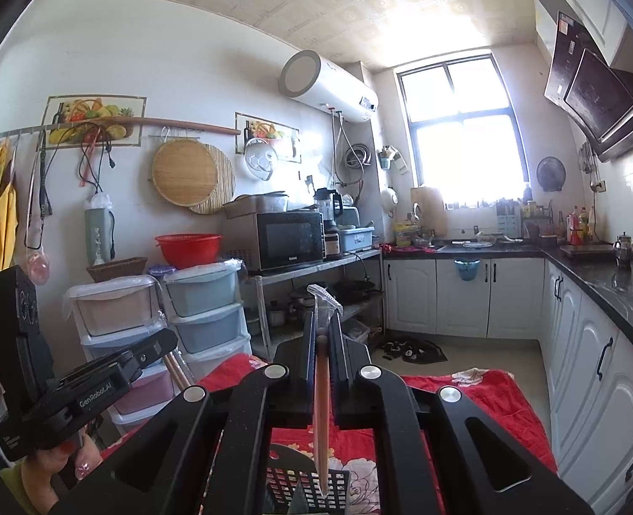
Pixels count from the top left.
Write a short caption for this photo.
Gripper at work in a home kitchen

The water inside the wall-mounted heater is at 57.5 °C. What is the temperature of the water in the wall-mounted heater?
57.5 °C

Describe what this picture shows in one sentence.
A gripper holds an upright tool over a table with a red cloth in a bright kitchen with white cabinets, a dark counter, a metal shelf and stacked plastic storage bins.

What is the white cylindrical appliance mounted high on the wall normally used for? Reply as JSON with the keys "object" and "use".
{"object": "water heater", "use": "heating and storing water for washing"}

How far back is the spot at pixel (427, 156) relative to the microwave @ (290, 241), as seen by the camera, in cm?
101

